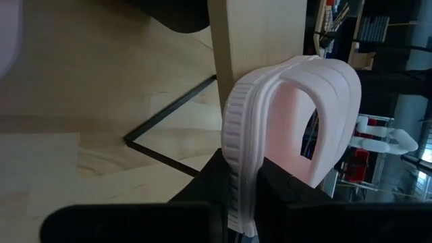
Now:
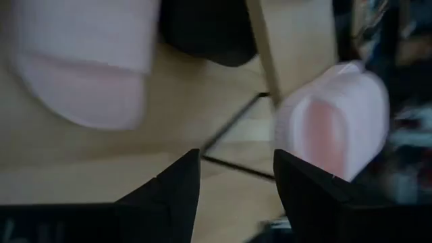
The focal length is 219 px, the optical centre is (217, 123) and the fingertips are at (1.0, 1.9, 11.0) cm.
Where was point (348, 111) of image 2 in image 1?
[326, 97]
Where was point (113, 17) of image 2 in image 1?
out of view
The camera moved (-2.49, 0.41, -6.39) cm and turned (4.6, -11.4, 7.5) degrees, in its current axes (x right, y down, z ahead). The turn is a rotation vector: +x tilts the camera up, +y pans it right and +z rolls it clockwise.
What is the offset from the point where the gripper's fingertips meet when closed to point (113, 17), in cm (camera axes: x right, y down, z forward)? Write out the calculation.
In image 1: out of view, so can't triangulate
Depth ≈ 17.3 cm
Right of the camera ≈ -8.3 cm
Down from the camera ≈ -8.5 cm
From the fingertips = (right, down, depth) - fingertips = (-8.3, -8.5, 17.3) - (1.0, 1.9, 11.0) = (-9.3, -10.4, 6.3) cm
Between the fingers? no
